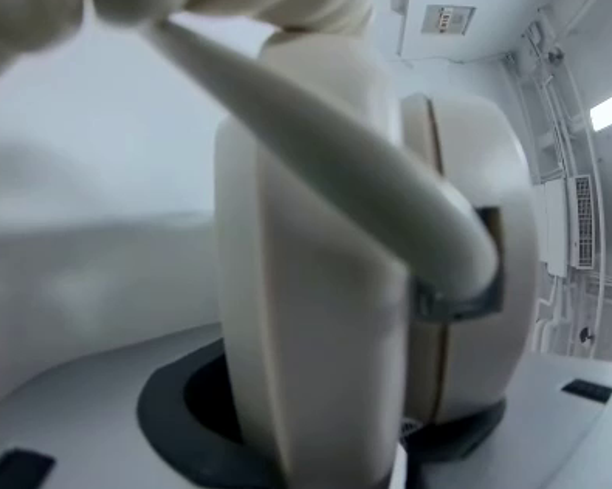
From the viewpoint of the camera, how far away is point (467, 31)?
1495mm

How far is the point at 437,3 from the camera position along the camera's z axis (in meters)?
1.251

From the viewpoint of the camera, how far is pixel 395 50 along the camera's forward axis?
1983 mm

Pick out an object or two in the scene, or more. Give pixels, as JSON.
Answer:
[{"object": "telephone", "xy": [307, 282]}]

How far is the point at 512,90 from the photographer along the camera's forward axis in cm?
181.8

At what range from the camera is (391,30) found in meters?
1.702

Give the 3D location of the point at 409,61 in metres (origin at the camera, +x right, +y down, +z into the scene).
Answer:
(1.218, -2.148, 2.089)

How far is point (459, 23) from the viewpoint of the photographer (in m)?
1.423

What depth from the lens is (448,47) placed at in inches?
70.17

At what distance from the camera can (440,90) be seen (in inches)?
80.92
